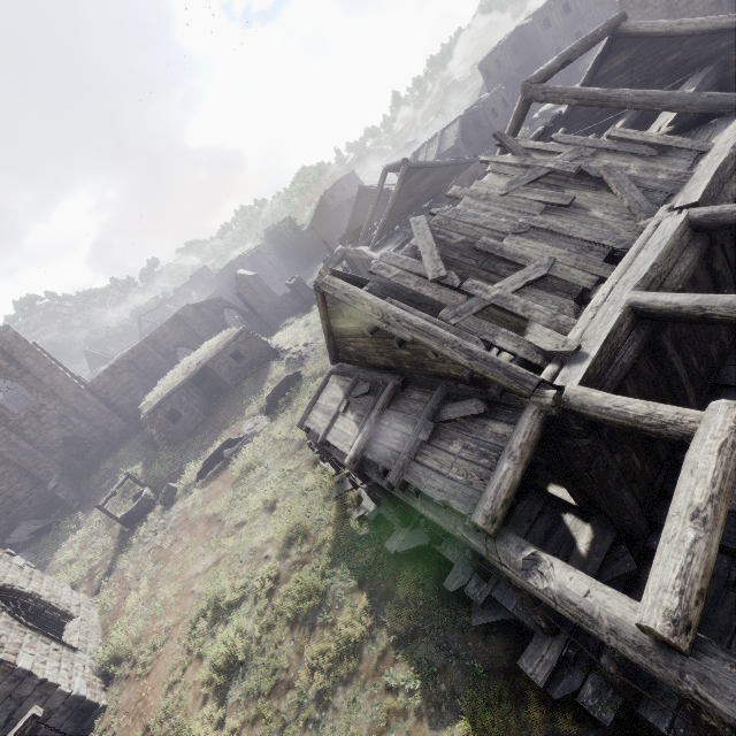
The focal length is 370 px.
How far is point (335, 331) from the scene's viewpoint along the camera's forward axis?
10.7 metres

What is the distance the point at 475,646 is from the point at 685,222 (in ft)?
29.4

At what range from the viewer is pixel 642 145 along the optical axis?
8.77 meters

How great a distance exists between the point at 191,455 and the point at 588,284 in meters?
21.4

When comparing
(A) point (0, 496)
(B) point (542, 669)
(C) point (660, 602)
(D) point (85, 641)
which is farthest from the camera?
(A) point (0, 496)

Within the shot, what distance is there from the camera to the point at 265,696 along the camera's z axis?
28.3ft

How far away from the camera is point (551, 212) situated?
8.33 metres

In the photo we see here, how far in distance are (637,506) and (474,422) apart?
2959mm

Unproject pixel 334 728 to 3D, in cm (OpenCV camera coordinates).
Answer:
(-68, 718, 732)

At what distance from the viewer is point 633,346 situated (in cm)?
612

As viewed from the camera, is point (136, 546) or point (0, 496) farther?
point (0, 496)

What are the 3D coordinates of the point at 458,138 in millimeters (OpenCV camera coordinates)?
(8640, -21957, 35219)

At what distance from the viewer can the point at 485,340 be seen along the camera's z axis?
6.91 meters

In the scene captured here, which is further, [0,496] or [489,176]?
[0,496]

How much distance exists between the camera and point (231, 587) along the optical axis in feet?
39.7

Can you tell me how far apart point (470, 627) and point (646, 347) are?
6364 millimetres

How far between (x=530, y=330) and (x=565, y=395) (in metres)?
1.55

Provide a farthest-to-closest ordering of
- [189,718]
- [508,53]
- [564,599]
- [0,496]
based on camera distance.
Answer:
[508,53]
[0,496]
[189,718]
[564,599]

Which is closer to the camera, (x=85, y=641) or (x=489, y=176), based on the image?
(x=489, y=176)

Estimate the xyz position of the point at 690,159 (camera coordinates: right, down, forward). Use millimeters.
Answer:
(7129, -4613, 8133)

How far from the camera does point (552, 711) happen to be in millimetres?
5809

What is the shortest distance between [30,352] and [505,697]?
32797 mm

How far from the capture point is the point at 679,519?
12.3 feet
